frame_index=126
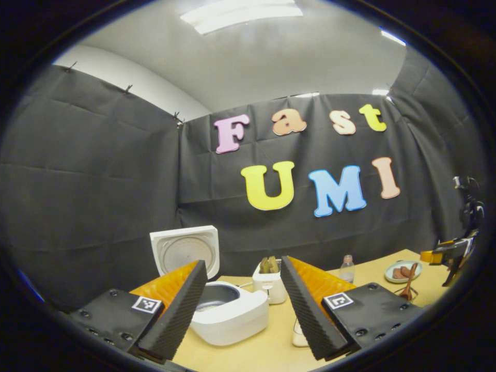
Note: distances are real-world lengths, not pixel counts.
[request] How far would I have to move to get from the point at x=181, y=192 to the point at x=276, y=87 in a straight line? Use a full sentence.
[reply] The point at x=181, y=192 and the point at x=276, y=87 are 8.1ft apart.
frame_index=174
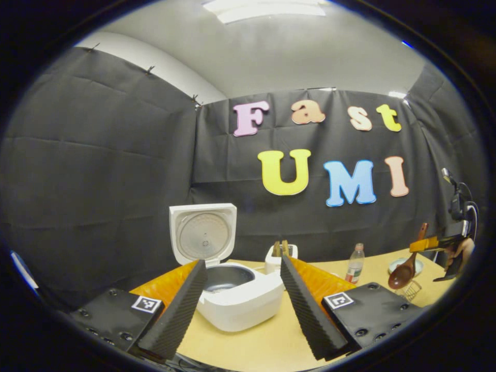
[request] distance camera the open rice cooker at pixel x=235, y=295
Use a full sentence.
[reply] The camera's distance to the open rice cooker at pixel x=235, y=295 comes out to 1.1ft.
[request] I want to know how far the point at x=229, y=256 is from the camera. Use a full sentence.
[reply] The point at x=229, y=256 is at a depth of 3.4ft.
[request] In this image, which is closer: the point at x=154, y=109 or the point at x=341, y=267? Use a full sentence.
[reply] Comparing the point at x=154, y=109 with the point at x=341, y=267, the nearer to the camera is the point at x=341, y=267.
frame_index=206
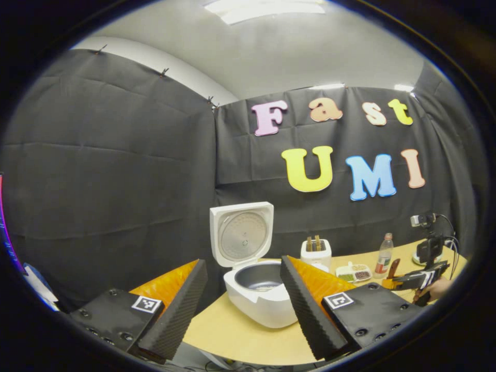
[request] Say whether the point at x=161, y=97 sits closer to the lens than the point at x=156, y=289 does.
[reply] No
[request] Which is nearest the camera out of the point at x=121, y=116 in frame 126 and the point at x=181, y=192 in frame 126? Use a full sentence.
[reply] Checking the point at x=121, y=116 in frame 126 against the point at x=181, y=192 in frame 126, the one with less depth is the point at x=121, y=116 in frame 126.
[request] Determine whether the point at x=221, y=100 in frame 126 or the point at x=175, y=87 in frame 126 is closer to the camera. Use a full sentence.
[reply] Checking the point at x=221, y=100 in frame 126 against the point at x=175, y=87 in frame 126, the one with less depth is the point at x=175, y=87 in frame 126.
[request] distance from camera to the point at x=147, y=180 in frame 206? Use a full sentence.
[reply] The point at x=147, y=180 in frame 206 lies at roughly 2.4ft from the camera.
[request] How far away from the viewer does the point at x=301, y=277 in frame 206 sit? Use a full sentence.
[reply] The camera is separated from the point at x=301, y=277 in frame 206 by 0.3ft.
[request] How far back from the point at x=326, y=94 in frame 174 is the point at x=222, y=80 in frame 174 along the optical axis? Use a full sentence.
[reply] From the camera, the point at x=222, y=80 in frame 174 is more distant than the point at x=326, y=94 in frame 174 by 4.5ft.
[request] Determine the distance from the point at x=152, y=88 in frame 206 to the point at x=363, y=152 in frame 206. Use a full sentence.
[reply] From the point at x=152, y=88 in frame 206 to the point at x=363, y=152 in frame 206 it is 4.8ft.
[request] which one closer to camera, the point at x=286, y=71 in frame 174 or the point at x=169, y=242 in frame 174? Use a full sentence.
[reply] Of the point at x=286, y=71 in frame 174 and the point at x=169, y=242 in frame 174, nearest the camera position is the point at x=169, y=242 in frame 174.
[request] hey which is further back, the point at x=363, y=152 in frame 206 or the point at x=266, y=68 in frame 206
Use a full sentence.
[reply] Of the point at x=363, y=152 in frame 206 and the point at x=266, y=68 in frame 206, the one sitting further away is the point at x=266, y=68 in frame 206.
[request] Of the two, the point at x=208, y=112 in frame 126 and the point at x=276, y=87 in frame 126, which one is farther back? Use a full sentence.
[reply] Of the point at x=208, y=112 in frame 126 and the point at x=276, y=87 in frame 126, the one farther from the camera is the point at x=208, y=112 in frame 126.
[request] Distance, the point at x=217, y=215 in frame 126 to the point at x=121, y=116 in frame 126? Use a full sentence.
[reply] The segment joining the point at x=217, y=215 in frame 126 and the point at x=121, y=116 in frame 126 has a length of 3.4ft.
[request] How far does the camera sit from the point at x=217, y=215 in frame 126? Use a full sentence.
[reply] Judging by eye, the point at x=217, y=215 in frame 126 is 3.5ft from the camera.
